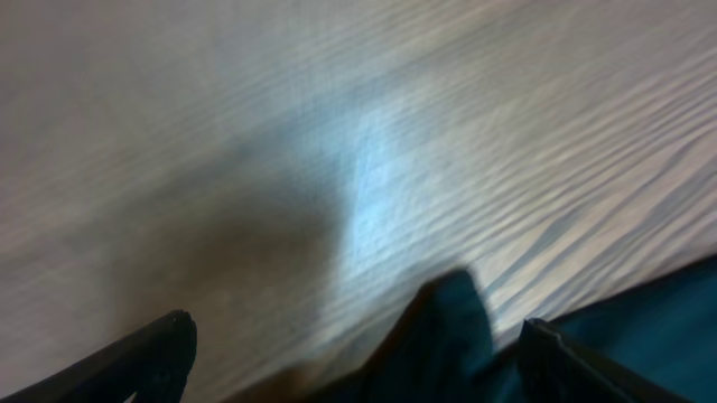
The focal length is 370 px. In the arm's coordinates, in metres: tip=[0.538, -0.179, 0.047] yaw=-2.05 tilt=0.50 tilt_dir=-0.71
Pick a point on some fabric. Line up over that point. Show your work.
Fabric: at (449, 325)
Where the gripper would land: (340, 289)
Error right in the image ≈ 0.047 m
Error up in the image ≈ -0.016 m
Image right, in the arm's axes = (cos(yaw), sin(yaw)) = (cos(-2.05), sin(-2.05)) = (-0.461, -0.887)
Image up, in the arm's axes = (-sin(yaw), cos(yaw)) = (0.887, -0.461)
Move = error right * image right + error up * image up = 0.047 * (-0.461, -0.887) + (-0.016) * (0.887, -0.461) = (-0.036, -0.034) m
New position = tip + move = (0.538, -0.179) + (-0.036, -0.034) = (0.502, -0.213) m
Length of the move = sqrt((-0.036)^2 + (-0.034)^2) = 0.050 m
Lined up before moving (within 0.02 m)? 0.050 >= 0.02, so no
